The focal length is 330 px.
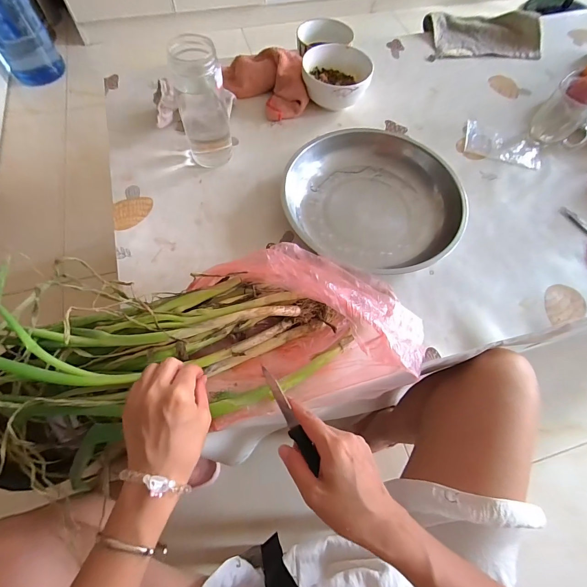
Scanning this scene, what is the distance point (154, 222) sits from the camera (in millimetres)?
494

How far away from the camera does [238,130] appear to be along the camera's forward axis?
1.919 ft

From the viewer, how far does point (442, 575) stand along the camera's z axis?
27.1 cm

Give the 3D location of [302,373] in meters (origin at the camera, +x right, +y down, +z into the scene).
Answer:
(0.011, 0.094, 0.385)

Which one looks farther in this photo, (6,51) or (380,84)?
(6,51)

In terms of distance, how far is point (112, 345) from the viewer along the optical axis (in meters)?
0.377

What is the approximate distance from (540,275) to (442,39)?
621 mm

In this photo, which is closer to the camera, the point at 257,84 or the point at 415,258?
the point at 415,258

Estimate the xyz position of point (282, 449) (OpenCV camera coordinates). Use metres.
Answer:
(-0.011, 0.157, 0.328)

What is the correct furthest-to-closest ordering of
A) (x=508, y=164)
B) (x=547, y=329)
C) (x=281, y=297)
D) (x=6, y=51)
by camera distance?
1. (x=6, y=51)
2. (x=508, y=164)
3. (x=547, y=329)
4. (x=281, y=297)

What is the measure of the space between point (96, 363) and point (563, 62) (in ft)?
3.743

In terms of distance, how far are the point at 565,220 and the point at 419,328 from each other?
37.6cm

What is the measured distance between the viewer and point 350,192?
535 millimetres

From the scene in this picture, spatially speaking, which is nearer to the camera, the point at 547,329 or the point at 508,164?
the point at 547,329

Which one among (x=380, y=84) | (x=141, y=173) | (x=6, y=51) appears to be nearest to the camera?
(x=141, y=173)

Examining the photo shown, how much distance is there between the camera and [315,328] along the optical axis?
40.8 centimetres

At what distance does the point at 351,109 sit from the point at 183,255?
16.75 inches

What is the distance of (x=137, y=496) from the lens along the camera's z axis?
0.271m

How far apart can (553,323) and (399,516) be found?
0.355 meters

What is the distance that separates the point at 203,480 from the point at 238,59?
86.6cm

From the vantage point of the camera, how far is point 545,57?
0.771 m

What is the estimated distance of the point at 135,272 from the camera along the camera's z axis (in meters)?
0.454

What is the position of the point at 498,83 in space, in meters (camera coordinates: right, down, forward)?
(0.435, -0.447, 0.694)
